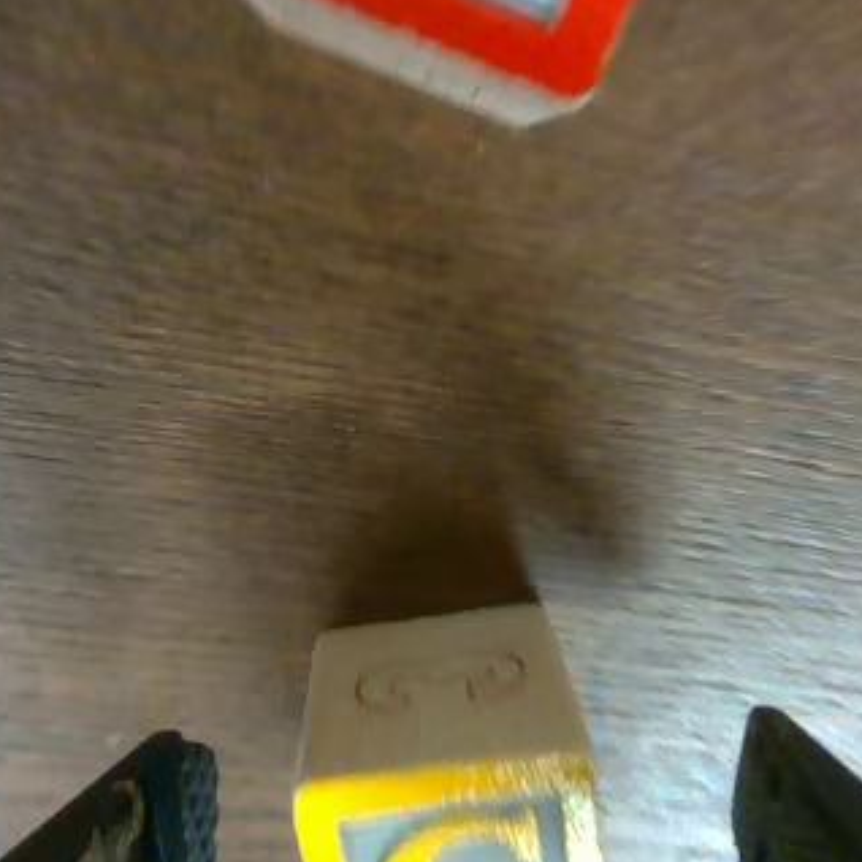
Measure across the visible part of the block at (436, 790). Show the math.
True size ≈ 3.0 cm
Edges: (293, 804), (592, 775)
Apparent size = √((592 - 293)² + (804 - 775)²) = 300 px
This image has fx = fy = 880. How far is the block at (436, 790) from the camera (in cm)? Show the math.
Depth = focal length × true size / apparent size = 880 × 3.0 / 300 = 8.8 cm
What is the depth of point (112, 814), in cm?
7.4
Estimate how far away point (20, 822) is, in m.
0.122
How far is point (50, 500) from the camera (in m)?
0.108
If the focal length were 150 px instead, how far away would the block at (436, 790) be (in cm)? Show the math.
Depth = focal length × true size / apparent size = 150 × 3.0 / 300 = 1.5 cm
